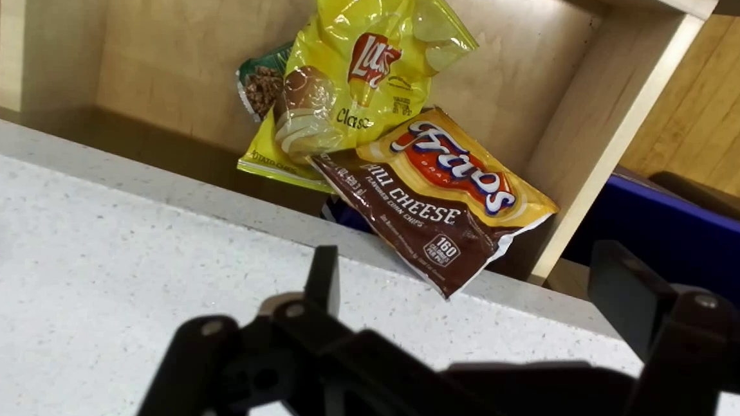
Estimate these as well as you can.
**For this image, determine the depth of the green packet at pixel (263, 85).**
14 inches.

**What's the straight distance from the green packet at pixel (263, 85) over to the spot at (573, 341)?**
11 inches.

**Which of these two is further from the camera: the spot at (326, 151), the spot at (114, 263)?**
The spot at (326, 151).

**Checking: how far is the spot at (404, 83) from my camera right now?**
13 inches.

**Say whether the spot at (686, 113) sits closer to the lens than the spot at (60, 370) does. Yes or no?**
No.

